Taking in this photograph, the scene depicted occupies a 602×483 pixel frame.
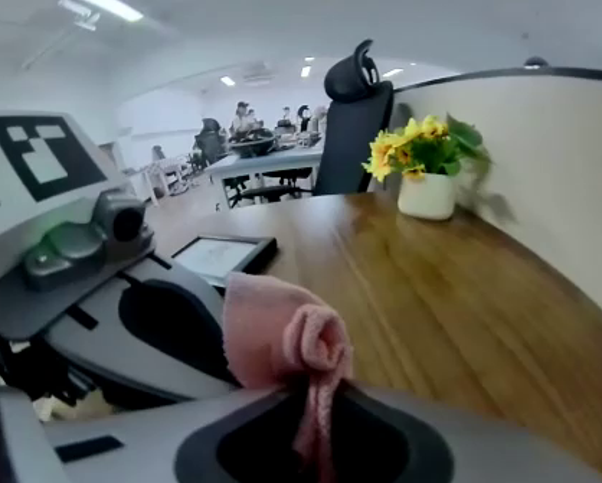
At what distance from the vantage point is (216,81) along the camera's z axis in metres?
4.137

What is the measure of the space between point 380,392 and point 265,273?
0.205 metres

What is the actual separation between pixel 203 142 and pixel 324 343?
10.120 ft

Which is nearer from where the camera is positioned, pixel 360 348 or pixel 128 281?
pixel 128 281

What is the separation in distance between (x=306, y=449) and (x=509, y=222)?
1.380 feet

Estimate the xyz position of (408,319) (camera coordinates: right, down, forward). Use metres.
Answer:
(0.095, 0.068, 0.171)

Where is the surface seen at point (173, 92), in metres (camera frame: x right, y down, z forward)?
(-2.885, -3.379, 4.198)

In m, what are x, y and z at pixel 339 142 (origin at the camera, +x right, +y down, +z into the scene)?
(0.137, -0.375, 0.784)

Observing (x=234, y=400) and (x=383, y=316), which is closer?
(x=234, y=400)

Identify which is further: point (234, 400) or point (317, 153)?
point (317, 153)

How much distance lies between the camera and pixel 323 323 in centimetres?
9.9

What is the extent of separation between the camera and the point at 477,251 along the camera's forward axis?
24.6cm

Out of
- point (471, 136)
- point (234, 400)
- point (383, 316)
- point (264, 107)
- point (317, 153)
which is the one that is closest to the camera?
point (234, 400)

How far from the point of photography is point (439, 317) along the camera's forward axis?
16.5 centimetres

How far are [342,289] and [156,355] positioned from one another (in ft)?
0.580

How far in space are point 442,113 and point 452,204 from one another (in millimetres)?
248

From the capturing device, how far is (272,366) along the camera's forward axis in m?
0.099

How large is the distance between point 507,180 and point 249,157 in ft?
4.154

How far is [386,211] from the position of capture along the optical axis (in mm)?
394

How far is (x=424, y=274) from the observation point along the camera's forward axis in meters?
0.221

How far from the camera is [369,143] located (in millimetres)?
577

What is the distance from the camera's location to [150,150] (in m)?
4.139

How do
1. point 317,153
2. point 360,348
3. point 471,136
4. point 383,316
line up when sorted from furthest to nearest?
1. point 317,153
2. point 471,136
3. point 383,316
4. point 360,348
